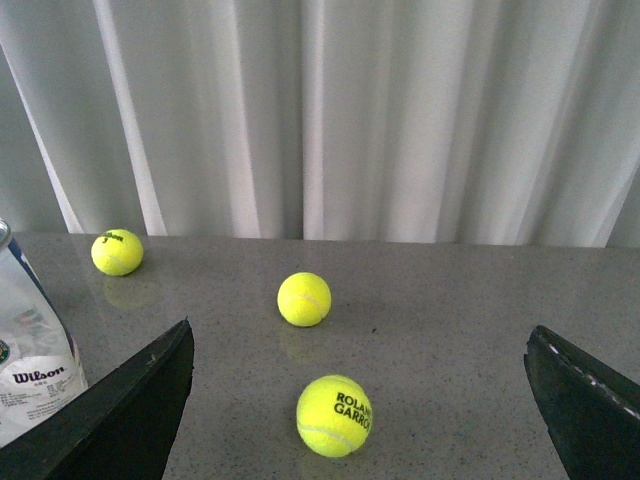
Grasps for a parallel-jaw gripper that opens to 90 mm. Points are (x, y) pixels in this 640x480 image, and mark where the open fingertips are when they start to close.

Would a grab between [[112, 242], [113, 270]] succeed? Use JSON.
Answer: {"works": true}

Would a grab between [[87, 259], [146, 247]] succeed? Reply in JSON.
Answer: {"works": true}

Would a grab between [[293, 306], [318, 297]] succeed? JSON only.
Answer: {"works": false, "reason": "too_narrow"}

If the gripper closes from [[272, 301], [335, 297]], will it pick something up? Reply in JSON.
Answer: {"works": true}

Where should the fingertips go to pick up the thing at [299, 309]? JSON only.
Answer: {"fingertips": [[275, 313], [334, 291]]}

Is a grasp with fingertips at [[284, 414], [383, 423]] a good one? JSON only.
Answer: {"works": true}

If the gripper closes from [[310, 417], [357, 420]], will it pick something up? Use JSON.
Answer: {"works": false, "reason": "too_narrow"}

